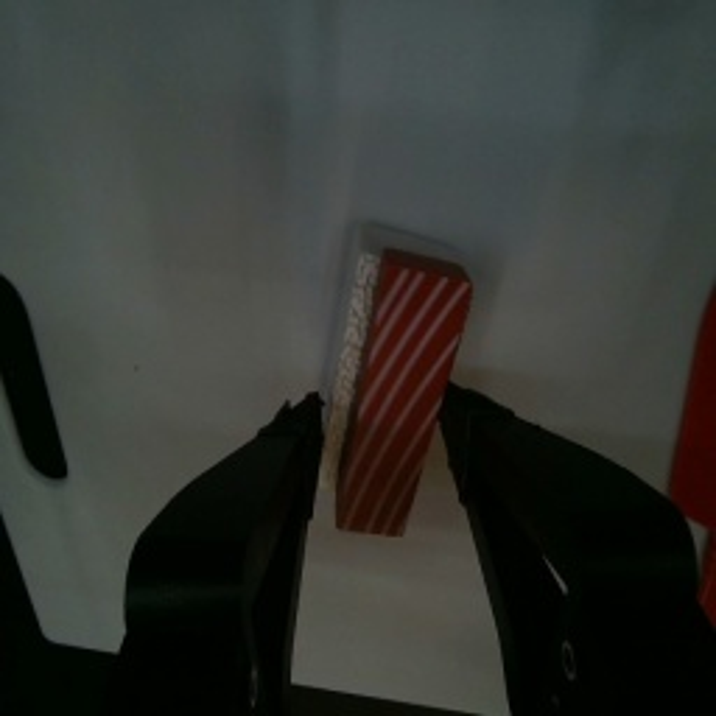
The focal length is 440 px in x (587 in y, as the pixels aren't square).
How far off is the salmon sushi at x=401, y=390 from whoever took this picture?

133 mm

How far off is the spot at pixel x=160, y=356 from whoever took this picture?

182 mm

How far off is the spot at pixel x=281, y=65 from whoever took this picture?

134 mm

How far off is the spot at pixel x=205, y=82 from whoever took this picture?

139 mm

How far off is the white board at x=166, y=197 from whoever took this picture?

155 mm

How far off is the spot at pixel x=339, y=172 from whoever took this picture?

143 mm

Q: distance between the salmon sushi at x=401, y=390 and the white board at x=166, y=197?

98 mm

